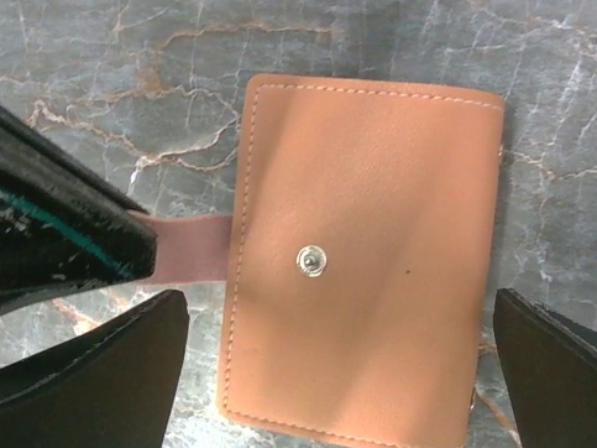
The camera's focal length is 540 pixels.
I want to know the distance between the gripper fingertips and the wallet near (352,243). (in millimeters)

17 mm

